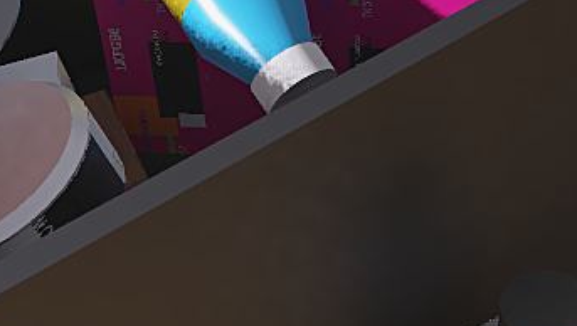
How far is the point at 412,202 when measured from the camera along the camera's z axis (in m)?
0.413

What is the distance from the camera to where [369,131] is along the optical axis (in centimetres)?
37.8

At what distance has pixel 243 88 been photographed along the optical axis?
56.1 centimetres

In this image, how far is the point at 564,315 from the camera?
411mm
